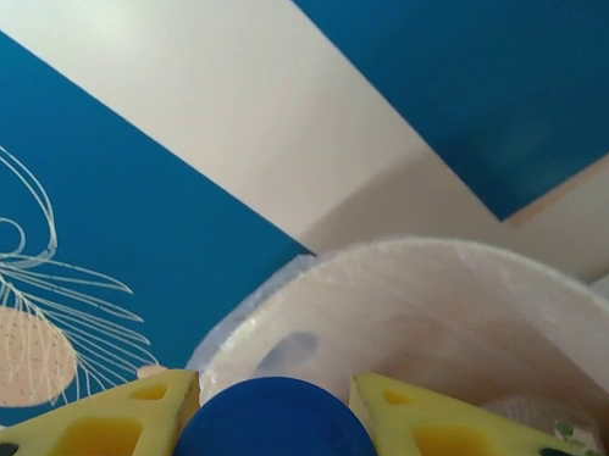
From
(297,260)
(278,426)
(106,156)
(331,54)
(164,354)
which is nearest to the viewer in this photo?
(278,426)

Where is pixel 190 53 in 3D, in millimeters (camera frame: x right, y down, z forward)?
(-67, -103, 277)

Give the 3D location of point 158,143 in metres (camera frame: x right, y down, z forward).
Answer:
(-0.098, -0.056, 0.313)

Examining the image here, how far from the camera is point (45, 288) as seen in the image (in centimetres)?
38.7

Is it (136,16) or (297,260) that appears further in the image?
(297,260)

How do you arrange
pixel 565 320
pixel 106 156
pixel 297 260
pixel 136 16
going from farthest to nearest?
pixel 297 260 → pixel 106 156 → pixel 136 16 → pixel 565 320

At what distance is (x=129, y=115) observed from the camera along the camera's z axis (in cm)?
29.7

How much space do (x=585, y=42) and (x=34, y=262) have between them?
1.375ft

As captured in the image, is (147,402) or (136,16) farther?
(136,16)

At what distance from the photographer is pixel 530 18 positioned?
0.959 ft

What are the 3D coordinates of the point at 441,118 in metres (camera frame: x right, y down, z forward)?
(0.092, -0.074, 0.329)

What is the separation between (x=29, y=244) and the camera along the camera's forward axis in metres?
0.354

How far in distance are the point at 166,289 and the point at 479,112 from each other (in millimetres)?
280

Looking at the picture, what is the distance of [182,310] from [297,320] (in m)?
0.179

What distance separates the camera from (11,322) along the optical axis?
408 mm

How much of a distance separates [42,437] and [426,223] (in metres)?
0.356

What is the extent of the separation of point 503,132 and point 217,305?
0.269 metres

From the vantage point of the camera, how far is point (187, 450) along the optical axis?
6.9 centimetres

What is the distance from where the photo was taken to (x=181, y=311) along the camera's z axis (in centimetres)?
42.6

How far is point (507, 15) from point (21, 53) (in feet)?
0.935

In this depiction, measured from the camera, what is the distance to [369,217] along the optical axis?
0.381 metres

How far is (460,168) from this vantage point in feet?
1.182
